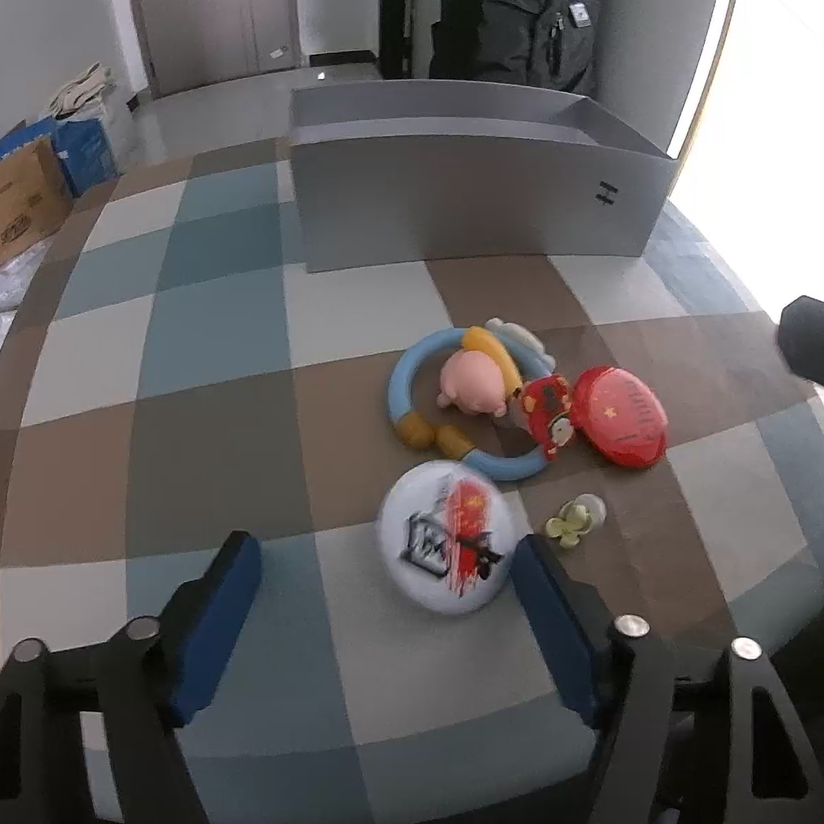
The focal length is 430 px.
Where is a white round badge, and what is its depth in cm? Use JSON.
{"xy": [446, 526], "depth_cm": 11.3}
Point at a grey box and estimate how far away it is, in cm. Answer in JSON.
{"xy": [403, 171], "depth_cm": 14.3}
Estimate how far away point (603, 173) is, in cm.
14.8
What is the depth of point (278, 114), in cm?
128.1
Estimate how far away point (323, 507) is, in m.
0.127
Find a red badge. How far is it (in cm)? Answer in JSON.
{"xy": [617, 412], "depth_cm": 13.6}
